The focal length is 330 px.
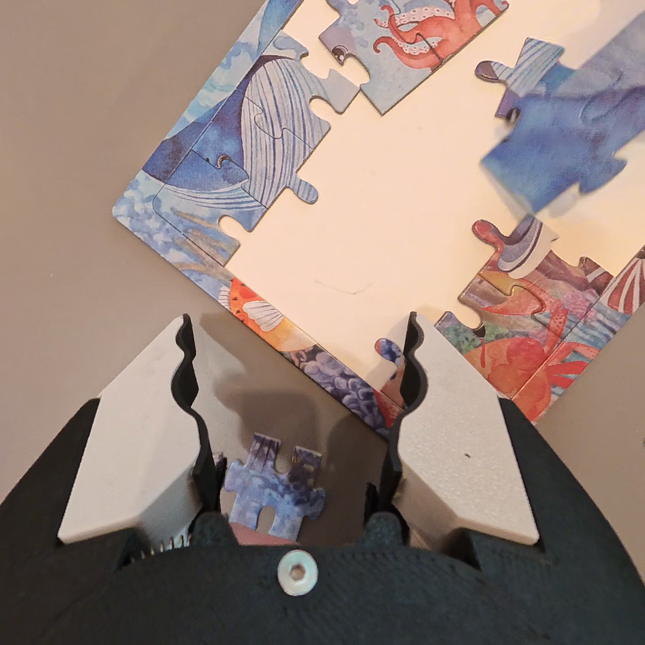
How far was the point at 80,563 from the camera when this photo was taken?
4.8 cm

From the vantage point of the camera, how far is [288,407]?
0.15 metres

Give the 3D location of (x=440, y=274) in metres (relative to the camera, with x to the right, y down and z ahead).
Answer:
(0.053, -0.020, 0.154)

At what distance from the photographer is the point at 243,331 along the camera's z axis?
0.15m

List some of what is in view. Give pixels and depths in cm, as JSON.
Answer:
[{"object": "grey worktop", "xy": [17, 210], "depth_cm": 15.8}]

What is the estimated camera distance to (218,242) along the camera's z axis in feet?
0.51

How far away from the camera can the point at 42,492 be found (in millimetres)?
58

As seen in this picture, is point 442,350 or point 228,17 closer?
point 442,350

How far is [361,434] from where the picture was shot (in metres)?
0.15

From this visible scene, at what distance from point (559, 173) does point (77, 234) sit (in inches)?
8.78

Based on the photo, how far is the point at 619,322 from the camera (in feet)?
0.50

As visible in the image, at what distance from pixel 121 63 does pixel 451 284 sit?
0.19m

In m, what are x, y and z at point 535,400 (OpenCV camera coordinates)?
(0.094, 0.036, 0.150)

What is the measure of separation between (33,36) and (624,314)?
12.08 inches

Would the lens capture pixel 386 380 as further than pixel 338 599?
Yes

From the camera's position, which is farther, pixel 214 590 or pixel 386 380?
pixel 386 380

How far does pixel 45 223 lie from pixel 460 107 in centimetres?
20.4

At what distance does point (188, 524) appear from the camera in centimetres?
6.8
